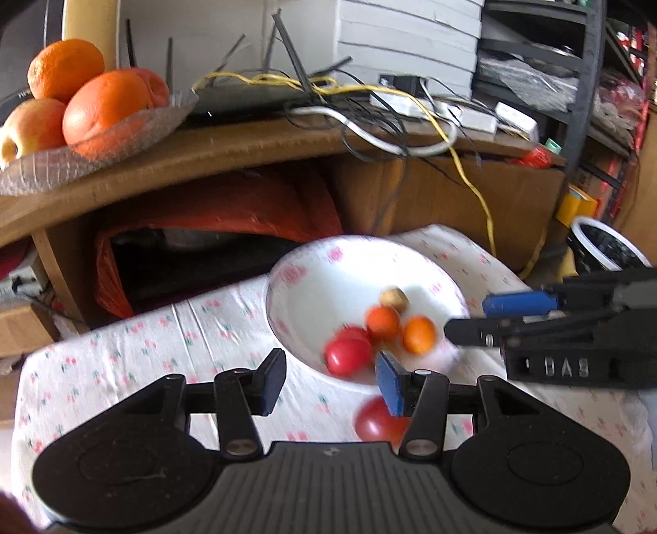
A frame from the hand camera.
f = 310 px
Please report the distance between the lens and the point at (219, 120). No need to be exact.

Approx. 31 centimetres

Check: the point at (129, 103) nearer than 34 centimetres to camera? Reply YES or NO.

YES

Are the camera and the point at (274, 224) separated by more than 68 centimetres? Reply YES or NO.

NO

between the point at (219, 357) and the point at (481, 212) which is further from camera

The point at (481, 212)

Find the depth of the point at (483, 128). No need to be exact.

Approx. 47 centimetres

